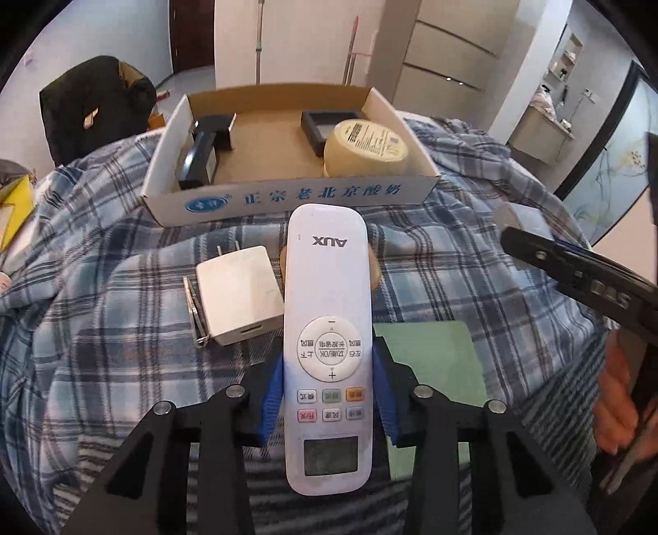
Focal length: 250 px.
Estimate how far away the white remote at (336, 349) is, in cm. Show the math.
Physical size ≈ 3.8 cm
Edges: (284, 350), (371, 349)
Size in the image = √((371 - 284)² + (350 - 349)²) = 87 px
Distance from the camera = focal length × physical size / size in the image = 250 × 3.8 / 87 = 10.9 cm
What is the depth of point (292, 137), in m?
0.242
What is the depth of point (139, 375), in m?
0.117
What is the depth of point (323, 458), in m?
0.089
